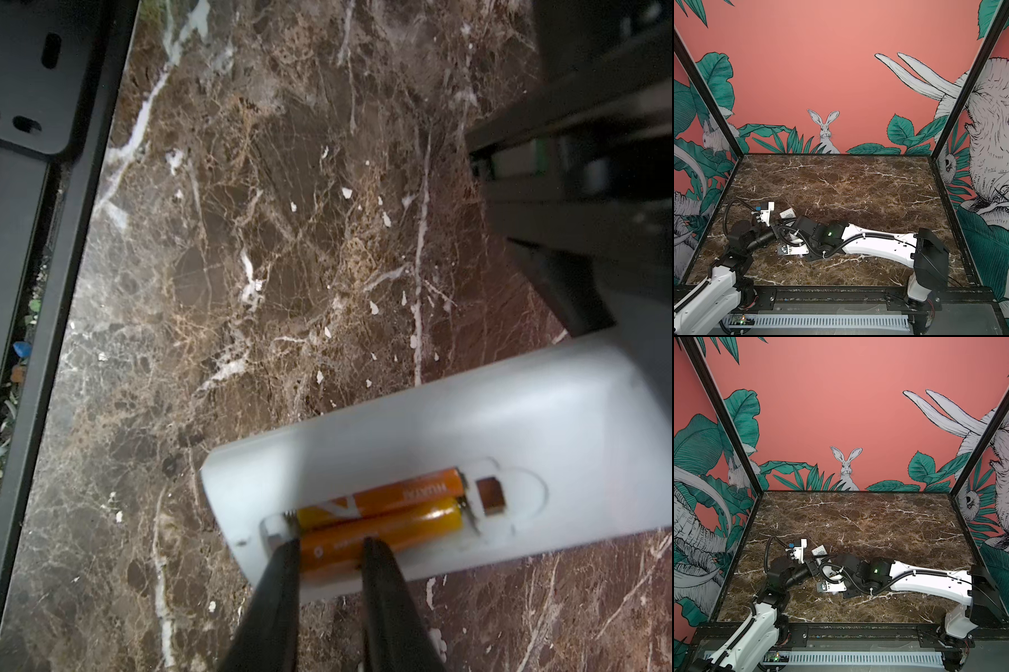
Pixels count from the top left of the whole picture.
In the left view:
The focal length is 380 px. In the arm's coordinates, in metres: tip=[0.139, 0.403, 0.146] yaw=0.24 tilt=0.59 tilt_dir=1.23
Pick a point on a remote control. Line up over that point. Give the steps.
Remote control: at (493, 417)
Going straight down, the gripper lands at: (323, 563)
Error right in the image ≈ 0.032 m
Error up in the image ≈ 0.035 m
Image right, in the arm's axes = (cos(yaw), sin(yaw)) = (cos(0.24), sin(0.24)) = (0.971, 0.238)
Image up, in the arm's axes = (-sin(yaw), cos(yaw)) = (-0.238, 0.971)
Move = error right · image right + error up · image up = 0.032 · (0.971, 0.238) + 0.035 · (-0.238, 0.971) = (0.023, 0.042) m
Target = tip + move = (0.139, 0.403) + (0.023, 0.042) = (0.162, 0.445) m
Distance to move = √(0.023² + 0.042²) = 0.048 m
Already lined up (within 0.02 m)? 0.048 ≥ 0.02, so no
